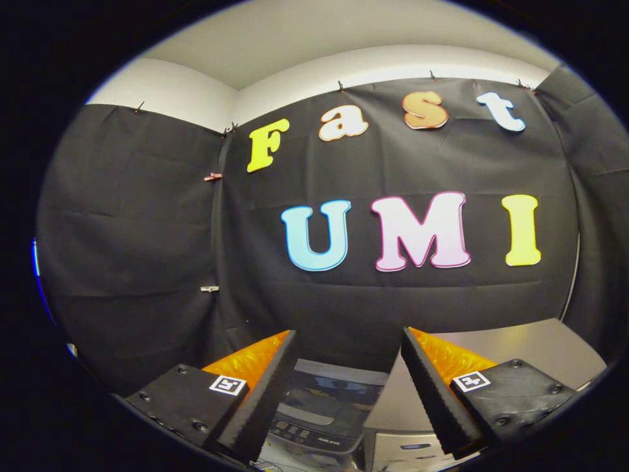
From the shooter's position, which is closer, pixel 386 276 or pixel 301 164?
pixel 386 276

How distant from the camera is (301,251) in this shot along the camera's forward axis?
930 millimetres

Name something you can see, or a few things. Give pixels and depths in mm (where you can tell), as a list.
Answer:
- washing machine (325,410)
- black cloth wall (384,308): 745 mm

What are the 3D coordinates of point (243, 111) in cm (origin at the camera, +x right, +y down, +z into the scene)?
(-62.3, -114.1, 138.4)

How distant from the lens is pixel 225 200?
3.886ft

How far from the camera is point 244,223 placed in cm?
109.3

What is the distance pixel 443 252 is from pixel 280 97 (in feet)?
4.961

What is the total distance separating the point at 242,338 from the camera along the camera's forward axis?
3.407ft

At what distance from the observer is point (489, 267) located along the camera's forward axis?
1.853 feet

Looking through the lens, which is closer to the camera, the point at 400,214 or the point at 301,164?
the point at 400,214

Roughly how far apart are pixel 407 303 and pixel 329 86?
4.635ft

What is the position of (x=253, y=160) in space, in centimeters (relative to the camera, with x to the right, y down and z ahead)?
(-35.0, -47.5, 110.1)

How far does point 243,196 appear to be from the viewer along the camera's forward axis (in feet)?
3.666

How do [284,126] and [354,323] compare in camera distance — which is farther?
[284,126]

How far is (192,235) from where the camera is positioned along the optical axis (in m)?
1.030

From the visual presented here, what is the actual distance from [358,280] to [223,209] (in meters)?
0.877

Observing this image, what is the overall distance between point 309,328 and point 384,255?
19.89 inches

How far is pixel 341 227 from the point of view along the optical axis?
85.1 centimetres
